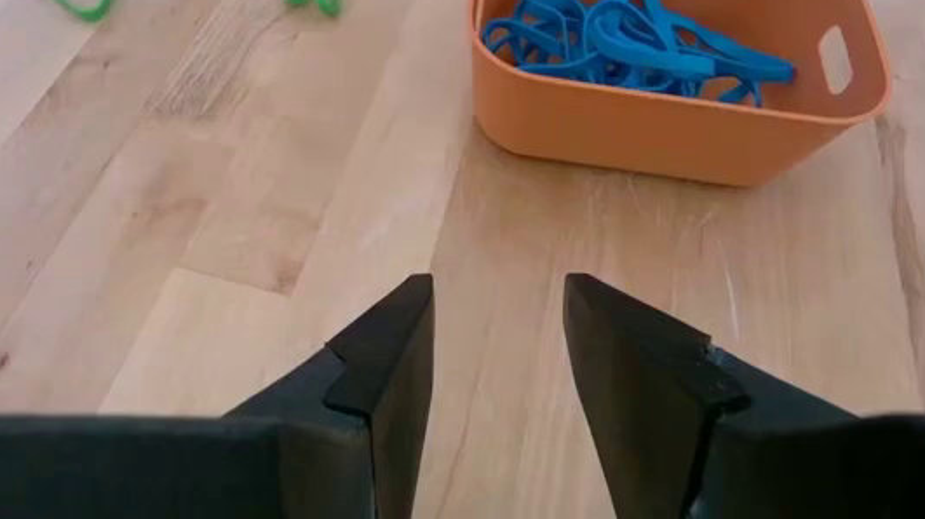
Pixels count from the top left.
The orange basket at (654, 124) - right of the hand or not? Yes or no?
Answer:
yes
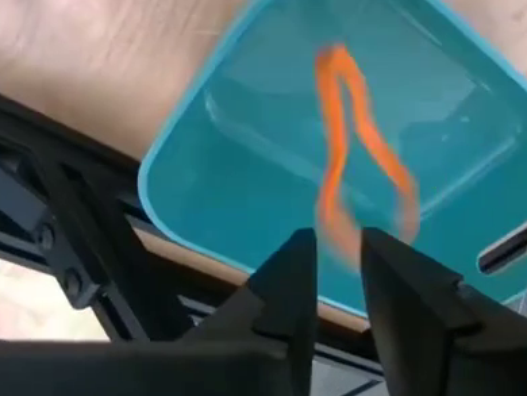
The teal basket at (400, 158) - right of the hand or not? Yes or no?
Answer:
yes
